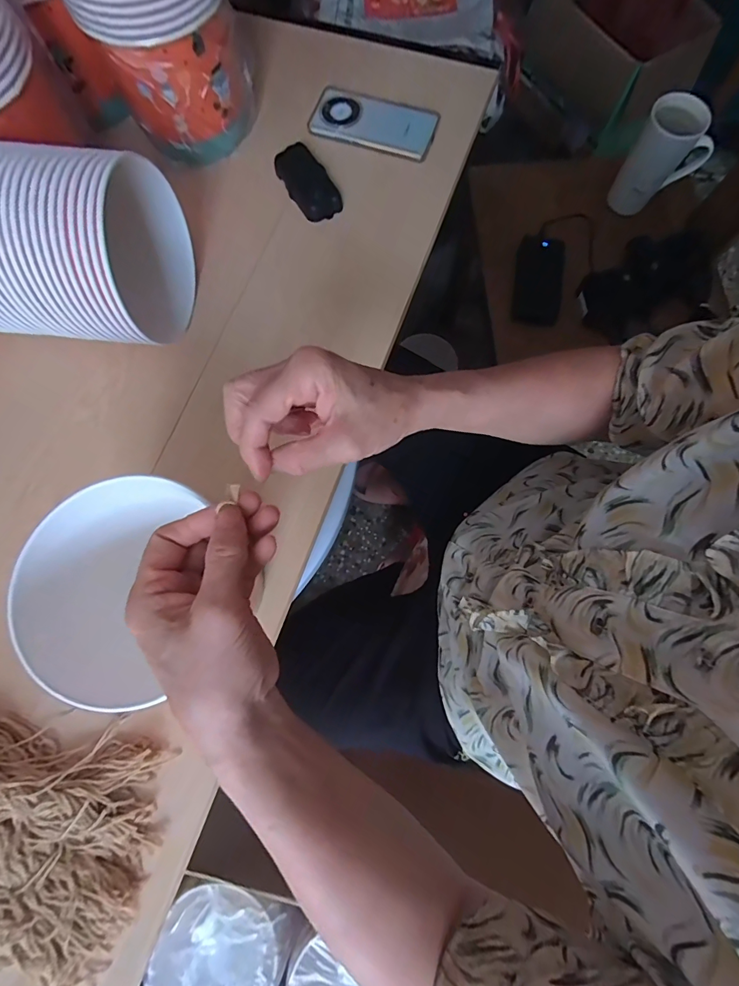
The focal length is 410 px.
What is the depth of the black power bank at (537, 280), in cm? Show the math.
Opposite edges: (542, 234), (533, 326)
Actual size parallel to the image plane ≈ 16.0 cm
Size in pixels = sqrt((542 - 533)^2 + (326 - 234)^2) = 92 px
Depth = focal length * actual size / size in pixels = 410 * 16.0 / 92 = 71.3 cm
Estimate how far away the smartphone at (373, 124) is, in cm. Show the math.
Opposite edges: (314, 108), (433, 139)
Actual size parallel to the image plane ≈ 16.5 cm
Size in pixels = sqrt((433 - 314)^2 + (139 - 108)^2) = 123 px
Depth = focal length * actual size / size in pixels = 410 * 16.5 / 123 = 55.0 cm
